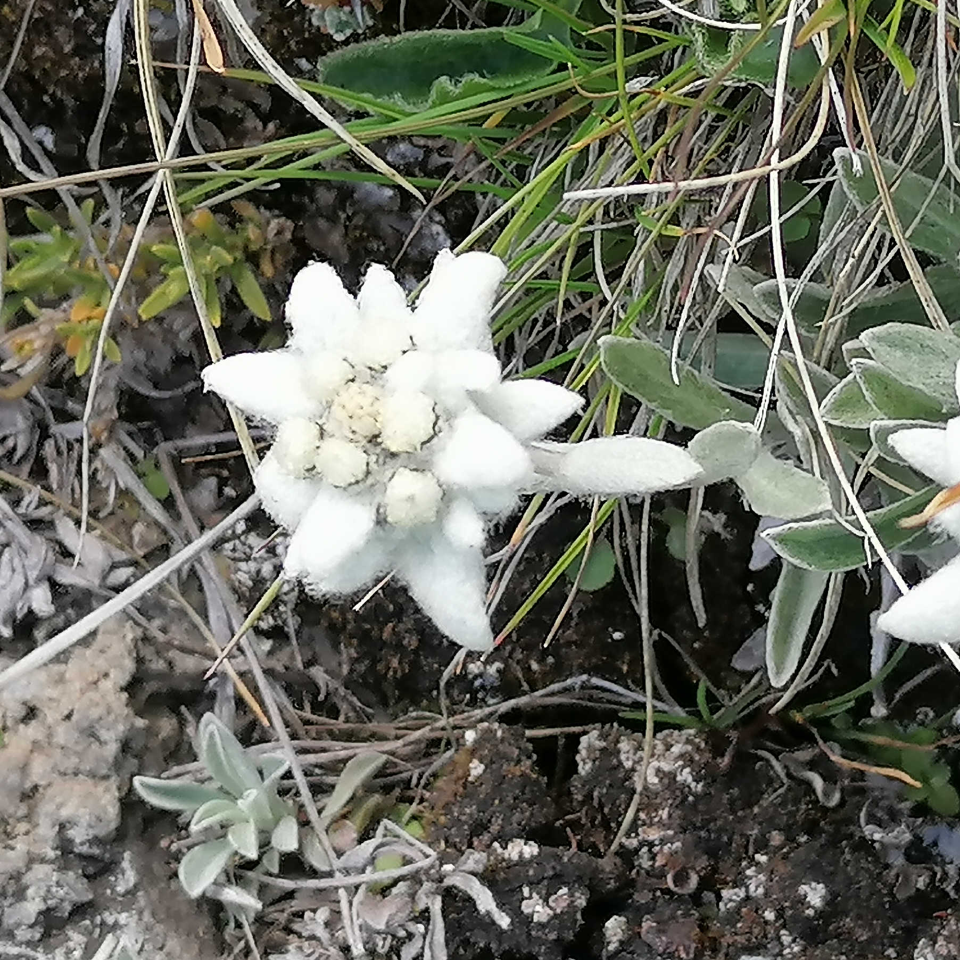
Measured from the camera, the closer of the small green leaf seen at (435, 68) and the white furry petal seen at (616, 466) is the white furry petal.
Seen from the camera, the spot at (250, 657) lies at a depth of 0.255 m.
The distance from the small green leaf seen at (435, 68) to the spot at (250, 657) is 0.089 m.
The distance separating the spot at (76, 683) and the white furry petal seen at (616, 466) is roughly 0.103 m.
